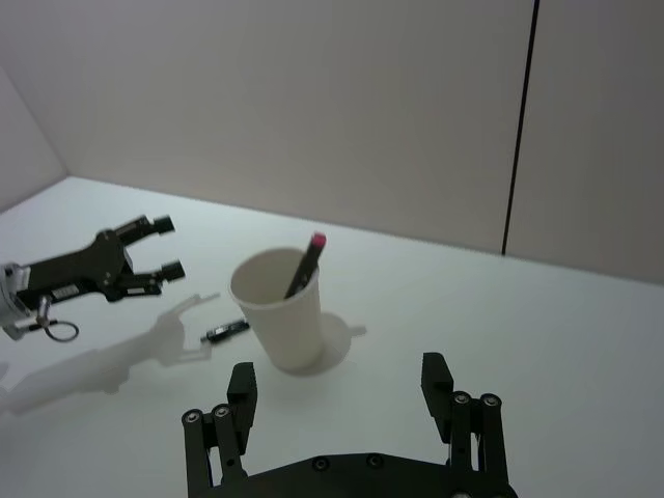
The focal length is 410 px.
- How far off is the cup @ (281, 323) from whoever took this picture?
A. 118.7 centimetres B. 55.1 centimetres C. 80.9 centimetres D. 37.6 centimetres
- D. 37.6 centimetres
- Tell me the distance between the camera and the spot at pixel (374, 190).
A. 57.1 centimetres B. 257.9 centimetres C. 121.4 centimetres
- A. 57.1 centimetres
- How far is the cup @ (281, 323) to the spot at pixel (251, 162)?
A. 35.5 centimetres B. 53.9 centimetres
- A. 35.5 centimetres
